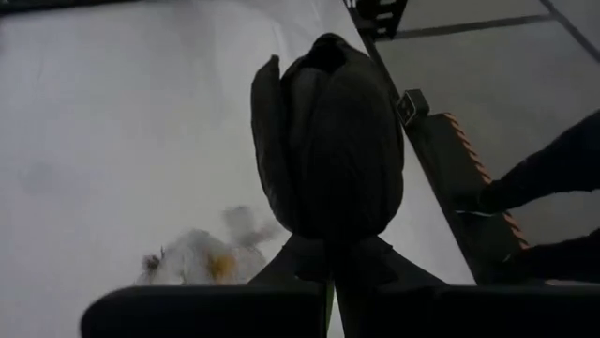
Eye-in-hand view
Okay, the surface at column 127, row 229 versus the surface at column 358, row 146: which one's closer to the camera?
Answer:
The surface at column 358, row 146.
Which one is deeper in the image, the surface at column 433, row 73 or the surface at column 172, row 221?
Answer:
The surface at column 433, row 73.
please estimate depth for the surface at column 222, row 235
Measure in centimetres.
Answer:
42.7 centimetres.
